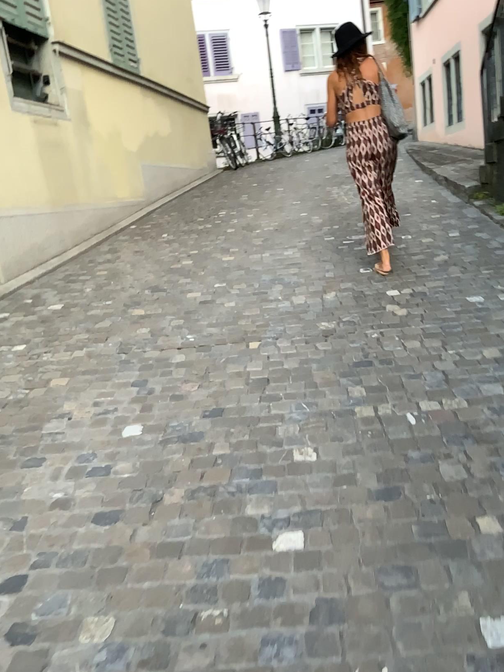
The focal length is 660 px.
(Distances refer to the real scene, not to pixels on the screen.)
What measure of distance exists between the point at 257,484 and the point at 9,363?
2.00 metres

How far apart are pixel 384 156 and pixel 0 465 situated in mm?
3267

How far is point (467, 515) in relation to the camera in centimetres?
205

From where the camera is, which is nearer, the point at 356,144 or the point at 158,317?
the point at 158,317

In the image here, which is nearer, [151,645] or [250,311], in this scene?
[151,645]

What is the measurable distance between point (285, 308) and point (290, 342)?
600mm

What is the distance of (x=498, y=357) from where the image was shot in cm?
310

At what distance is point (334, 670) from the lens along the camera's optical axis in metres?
1.56

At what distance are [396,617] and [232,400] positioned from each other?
57.4 inches

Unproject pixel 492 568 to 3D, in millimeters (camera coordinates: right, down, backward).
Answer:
(669, 646, -1818)

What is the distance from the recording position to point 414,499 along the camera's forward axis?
7.08 ft

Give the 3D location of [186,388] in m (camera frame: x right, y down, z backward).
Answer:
(-0.32, 0.25, -3.18)

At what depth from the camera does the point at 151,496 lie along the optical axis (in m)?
2.35

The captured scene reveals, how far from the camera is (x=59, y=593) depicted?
1923 millimetres

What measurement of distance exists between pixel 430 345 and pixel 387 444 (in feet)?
3.24

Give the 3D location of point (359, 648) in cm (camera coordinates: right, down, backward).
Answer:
(26, 77, -162)

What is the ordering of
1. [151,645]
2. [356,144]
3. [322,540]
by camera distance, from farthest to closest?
[356,144], [322,540], [151,645]

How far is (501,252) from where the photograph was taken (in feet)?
15.9

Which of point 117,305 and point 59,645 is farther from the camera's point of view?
point 117,305

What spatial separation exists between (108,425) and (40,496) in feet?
1.75

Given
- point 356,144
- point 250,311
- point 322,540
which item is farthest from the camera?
point 356,144

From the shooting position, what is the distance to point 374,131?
4.54 metres

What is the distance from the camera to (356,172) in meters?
4.63
